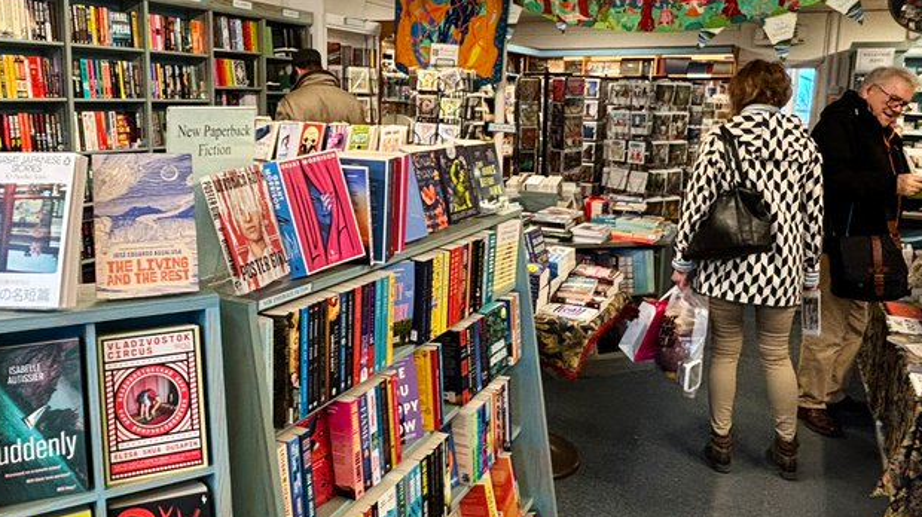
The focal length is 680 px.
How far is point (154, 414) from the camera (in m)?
1.19
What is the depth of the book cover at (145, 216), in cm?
119.3
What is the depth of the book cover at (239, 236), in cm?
133.0
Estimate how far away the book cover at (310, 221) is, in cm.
150.1
